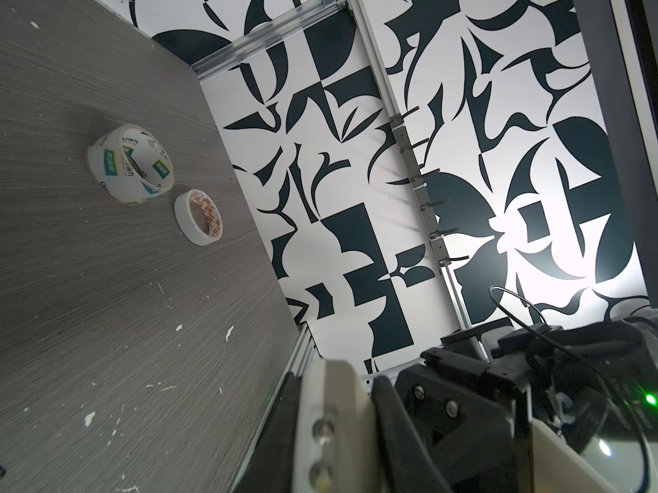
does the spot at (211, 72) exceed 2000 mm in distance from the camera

No

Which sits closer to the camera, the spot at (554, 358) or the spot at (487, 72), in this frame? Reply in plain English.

Of the spot at (554, 358) and the spot at (487, 72), the shallower in depth is the spot at (554, 358).

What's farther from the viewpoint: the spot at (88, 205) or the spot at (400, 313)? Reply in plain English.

Of the pair the spot at (88, 205) and the spot at (400, 313), the one farther out is the spot at (400, 313).

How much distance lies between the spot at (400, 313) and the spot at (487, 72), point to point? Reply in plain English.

The spot at (487, 72) lies at a distance from the spot at (400, 313) of about 644 mm.

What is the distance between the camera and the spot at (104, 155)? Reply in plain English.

The spot at (104, 155) appears at a camera distance of 335 mm.

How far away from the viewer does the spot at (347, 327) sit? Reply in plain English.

The distance from the camera to the spot at (347, 327) is 846 mm.

